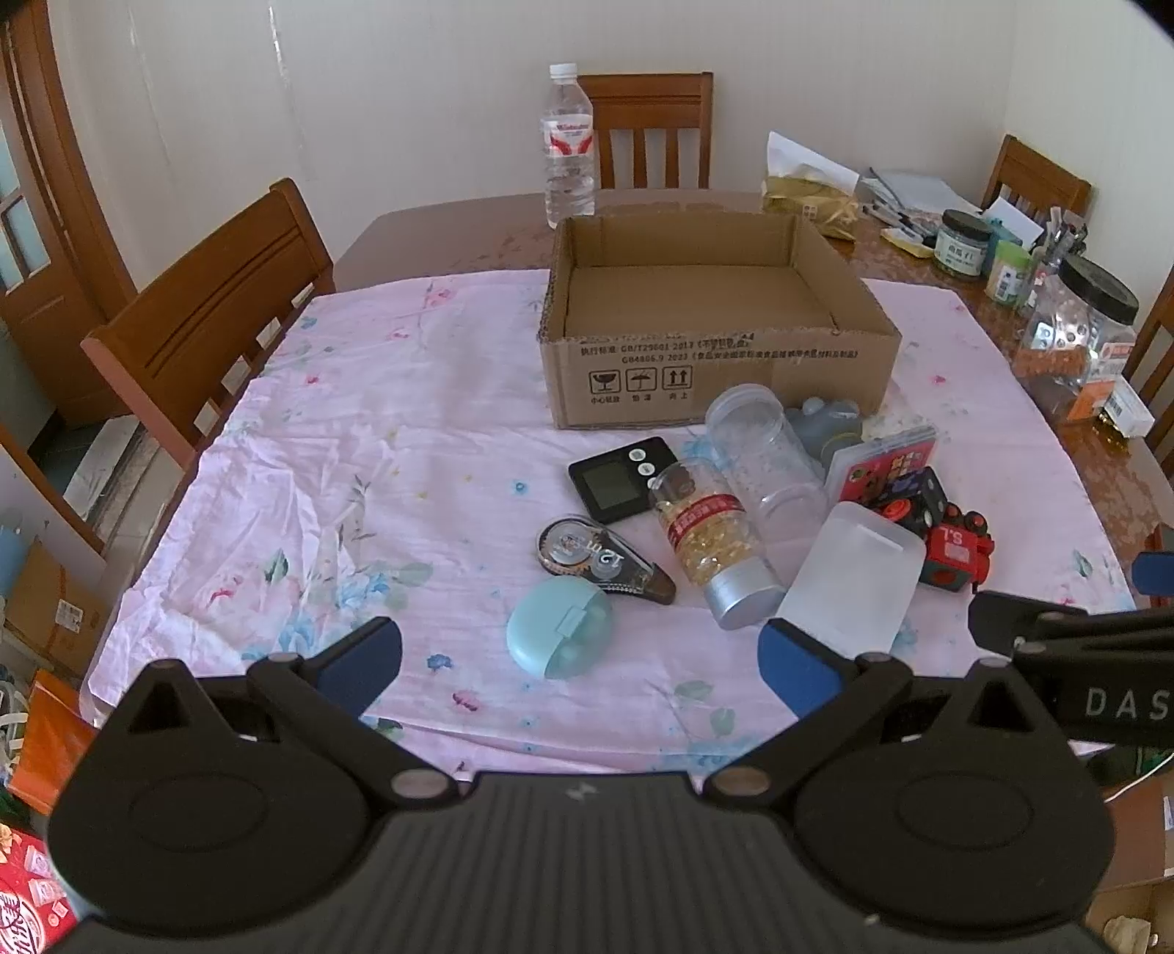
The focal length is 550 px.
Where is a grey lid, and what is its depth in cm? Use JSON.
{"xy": [743, 594], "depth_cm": 25.2}
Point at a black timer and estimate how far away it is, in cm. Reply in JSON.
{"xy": [613, 481], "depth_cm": 34.6}
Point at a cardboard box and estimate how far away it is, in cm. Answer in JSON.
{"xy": [666, 310], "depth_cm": 46.6}
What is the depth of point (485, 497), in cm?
35.3
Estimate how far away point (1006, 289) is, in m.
0.485
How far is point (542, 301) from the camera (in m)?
0.509
